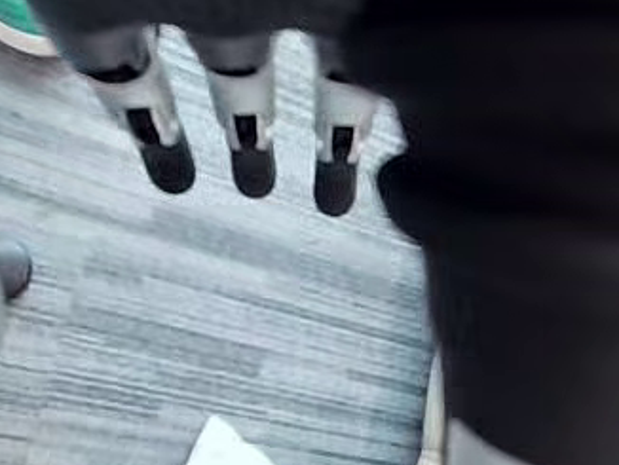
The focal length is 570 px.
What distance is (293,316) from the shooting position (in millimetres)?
600

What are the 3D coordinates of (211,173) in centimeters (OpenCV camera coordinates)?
(-9.9, -5.8, 58.3)

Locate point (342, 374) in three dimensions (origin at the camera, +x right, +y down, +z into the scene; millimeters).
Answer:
(36, 156, 614)

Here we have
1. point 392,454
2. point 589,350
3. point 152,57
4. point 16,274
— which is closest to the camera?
point 589,350

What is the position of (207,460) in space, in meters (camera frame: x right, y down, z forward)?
(-0.097, 0.215, 0.523)

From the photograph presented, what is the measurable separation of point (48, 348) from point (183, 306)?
12.6cm

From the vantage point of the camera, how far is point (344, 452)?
1.987 ft

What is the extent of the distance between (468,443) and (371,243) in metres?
0.580

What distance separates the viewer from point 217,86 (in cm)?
16.1

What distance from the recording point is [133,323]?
54.1 cm

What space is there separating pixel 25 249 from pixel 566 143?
0.538 meters

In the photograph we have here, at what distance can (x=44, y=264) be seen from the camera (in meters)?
0.518

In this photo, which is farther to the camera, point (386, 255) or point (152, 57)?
point (386, 255)

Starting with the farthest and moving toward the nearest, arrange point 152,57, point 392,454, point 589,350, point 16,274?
point 392,454, point 16,274, point 152,57, point 589,350

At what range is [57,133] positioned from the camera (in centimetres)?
53.3

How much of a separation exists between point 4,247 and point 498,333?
533 millimetres

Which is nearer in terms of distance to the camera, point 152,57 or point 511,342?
point 511,342

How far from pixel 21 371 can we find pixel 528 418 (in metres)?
0.535

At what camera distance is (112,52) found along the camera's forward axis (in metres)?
0.109

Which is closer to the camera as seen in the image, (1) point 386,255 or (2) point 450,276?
(2) point 450,276

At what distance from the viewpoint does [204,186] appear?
580 millimetres

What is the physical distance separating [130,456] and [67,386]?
8.9 cm

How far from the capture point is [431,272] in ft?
0.199
